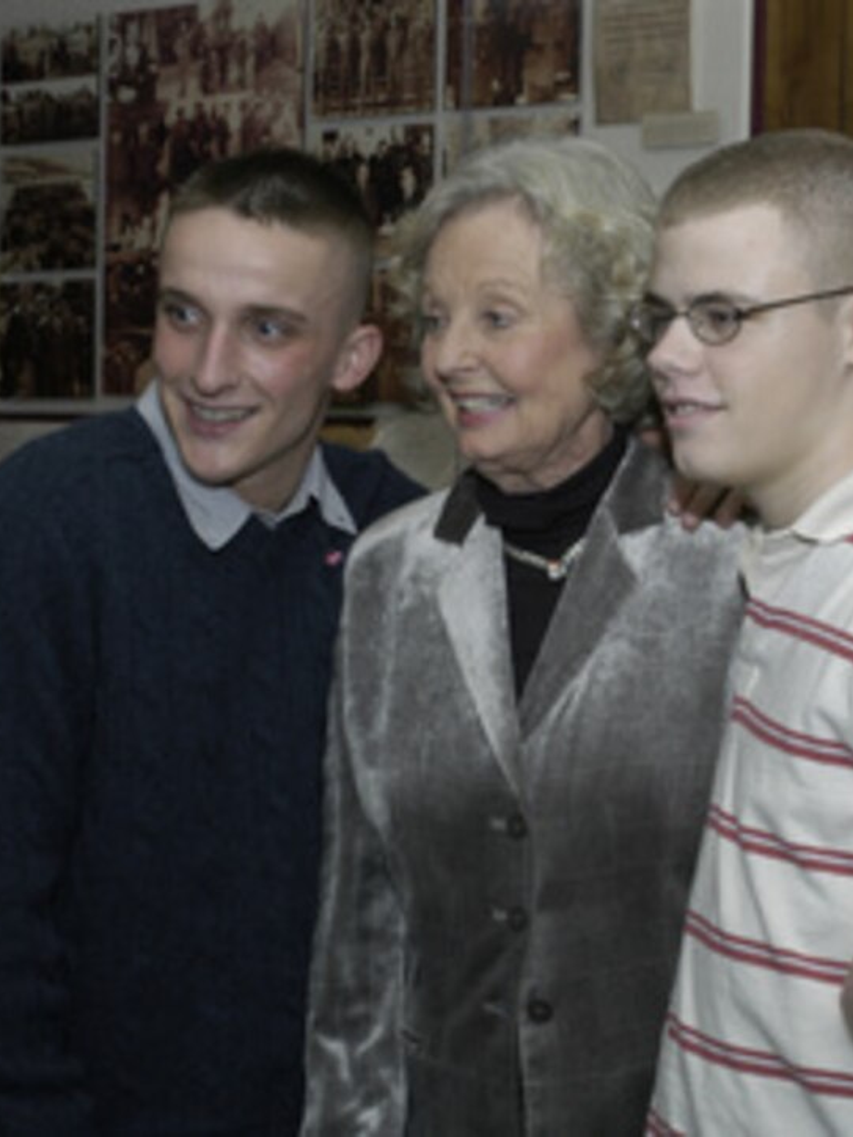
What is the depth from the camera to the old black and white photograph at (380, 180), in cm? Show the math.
Edges: (317, 148), (434, 148)
True size across the view ≈ 25.1 cm
Size in pixels = 434 - 317 = 117 px
Focal length ≈ 1600 px
Depth = focal length · true size / size in pixels = 1600 · 25.1 / 117 = 343.2 cm
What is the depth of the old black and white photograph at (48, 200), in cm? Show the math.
Edges: (50, 144), (49, 271)
True size across the view ≈ 31.7 cm
Size in pixels = √((50 - 49)² + (271 - 144)²) = 127 px
Depth = focal length · true size / size in pixels = 1600 · 31.7 / 127 = 399.4 cm
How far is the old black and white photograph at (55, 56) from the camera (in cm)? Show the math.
Edges: (0, 55), (100, 45)
True size across the view ≈ 25.2 cm
Size in pixels = √((100 - 0)² + (55 - 45)²) = 100 px
Depth = focal length · true size / size in pixels = 1600 · 25.2 / 100 = 403.2 cm
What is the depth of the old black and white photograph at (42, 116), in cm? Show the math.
Edges: (0, 116), (100, 107)
True size across the view ≈ 25.5 cm
Size in pixels = √((100 - 0)² + (116 - 107)²) = 100 px
Depth = focal length · true size / size in pixels = 1600 · 25.5 / 100 = 408.0 cm
